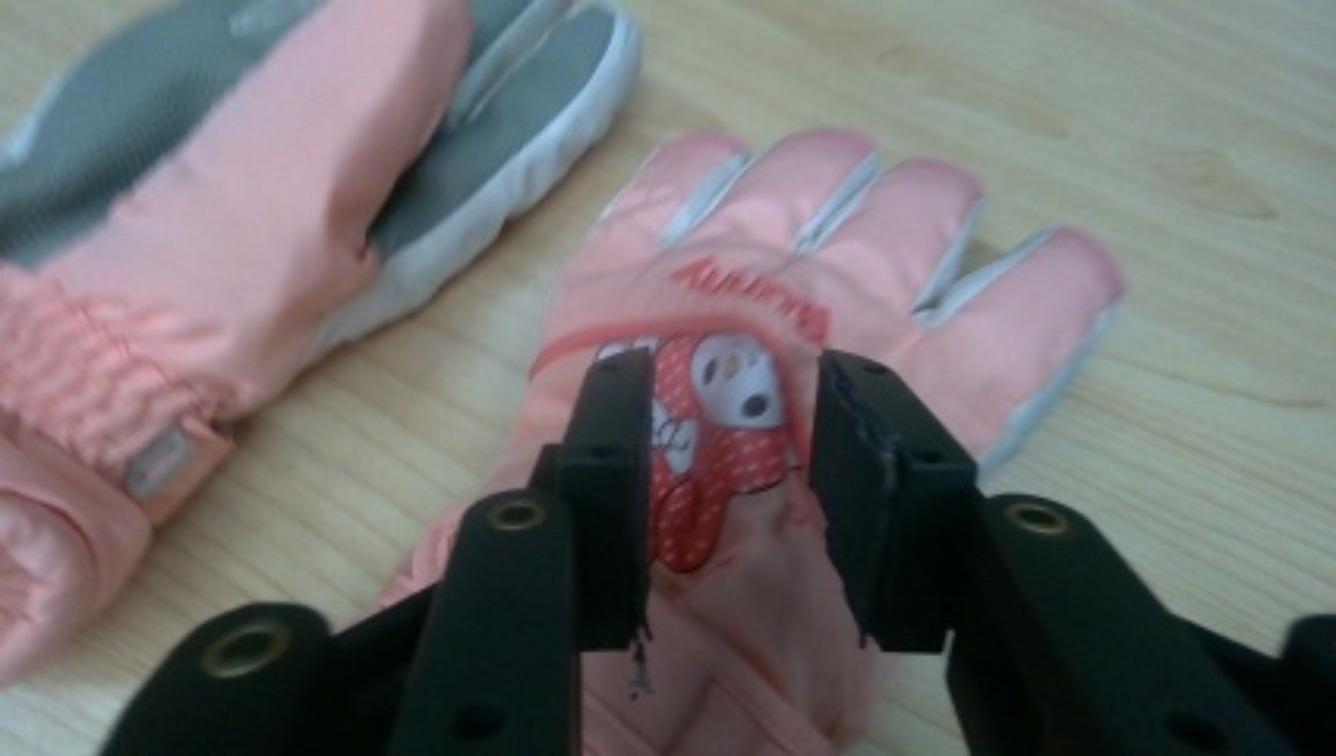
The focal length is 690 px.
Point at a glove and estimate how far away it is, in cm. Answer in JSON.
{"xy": [316, 196], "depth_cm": 12.9}
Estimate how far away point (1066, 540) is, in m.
0.07
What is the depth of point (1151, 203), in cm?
21.0
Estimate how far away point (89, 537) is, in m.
0.11
